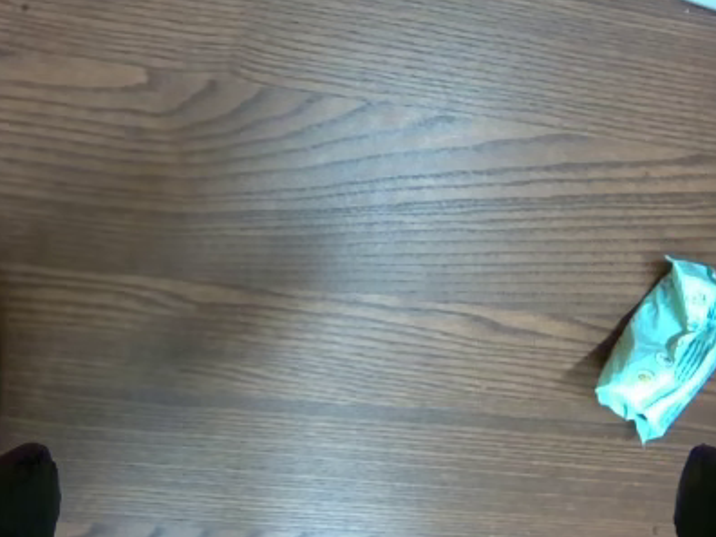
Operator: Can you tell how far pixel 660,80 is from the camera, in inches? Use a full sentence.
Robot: Pixel 660,80 lies at roughly 15.2 inches from the camera.
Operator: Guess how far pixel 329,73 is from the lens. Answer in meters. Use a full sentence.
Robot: From where the picture was taken, pixel 329,73 is about 0.357 meters away.
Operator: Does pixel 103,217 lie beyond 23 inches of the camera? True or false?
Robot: false
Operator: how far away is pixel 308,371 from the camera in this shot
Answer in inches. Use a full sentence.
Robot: In camera coordinates, pixel 308,371 has a depth of 14.9 inches.
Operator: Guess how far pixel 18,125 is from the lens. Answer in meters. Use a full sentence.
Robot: The z-distance from the camera to pixel 18,125 is 0.337 meters.
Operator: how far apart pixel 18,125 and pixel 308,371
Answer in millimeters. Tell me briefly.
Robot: Straight-line distance, pixel 18,125 to pixel 308,371: 225 millimeters.
